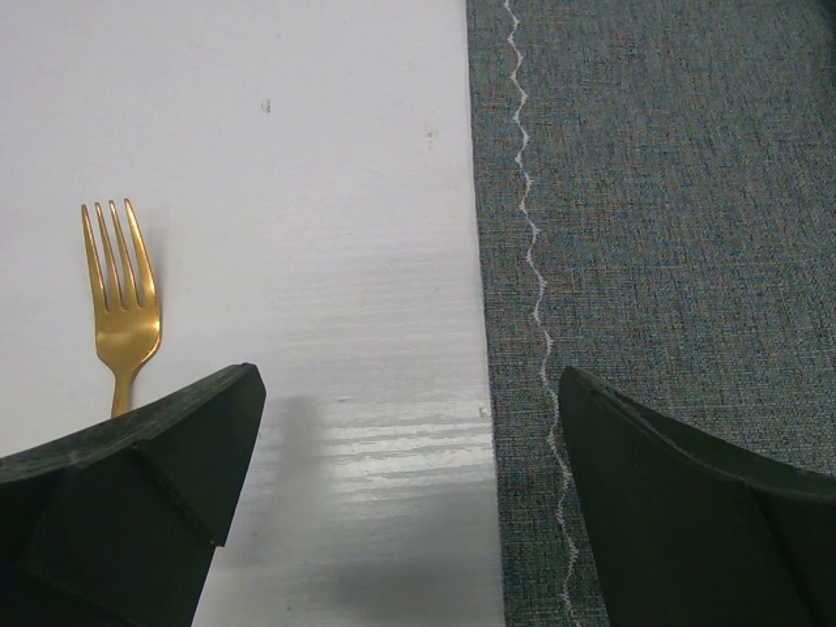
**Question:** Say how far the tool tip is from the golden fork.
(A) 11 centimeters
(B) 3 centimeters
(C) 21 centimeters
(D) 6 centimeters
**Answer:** (A)

